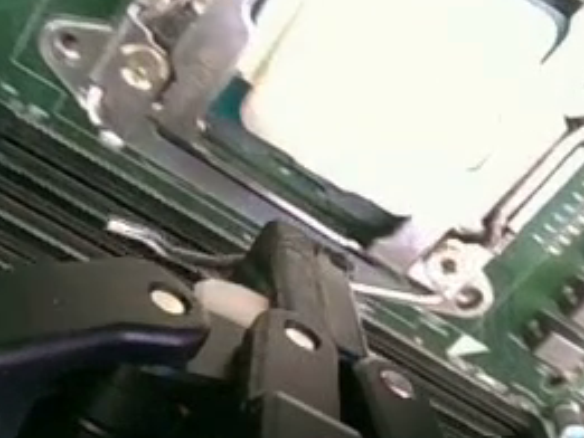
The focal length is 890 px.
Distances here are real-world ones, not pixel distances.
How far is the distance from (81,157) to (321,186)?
0.150 feet

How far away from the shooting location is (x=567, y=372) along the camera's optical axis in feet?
0.660

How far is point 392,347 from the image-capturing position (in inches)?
7.55

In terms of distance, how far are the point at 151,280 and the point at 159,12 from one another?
5.8 cm

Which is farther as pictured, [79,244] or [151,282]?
[79,244]

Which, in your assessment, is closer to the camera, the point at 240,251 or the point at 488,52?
the point at 488,52

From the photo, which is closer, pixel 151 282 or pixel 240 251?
pixel 151 282

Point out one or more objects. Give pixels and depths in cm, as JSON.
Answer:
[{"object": "cpu", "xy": [412, 48], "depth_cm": 15.5}]

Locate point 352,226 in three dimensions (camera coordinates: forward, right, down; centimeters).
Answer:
(17.7, 1.2, 0.2)

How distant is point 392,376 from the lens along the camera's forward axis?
128mm

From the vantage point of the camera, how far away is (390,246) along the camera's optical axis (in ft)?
0.578

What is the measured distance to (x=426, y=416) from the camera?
12.0cm

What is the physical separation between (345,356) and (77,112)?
2.83 inches

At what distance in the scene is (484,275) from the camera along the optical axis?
0.188 m

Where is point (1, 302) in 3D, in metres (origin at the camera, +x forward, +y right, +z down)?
(0.094, -0.032, 0.009)

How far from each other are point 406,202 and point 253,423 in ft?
0.275

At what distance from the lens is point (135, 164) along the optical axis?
170 millimetres

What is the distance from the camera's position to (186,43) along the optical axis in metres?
0.155
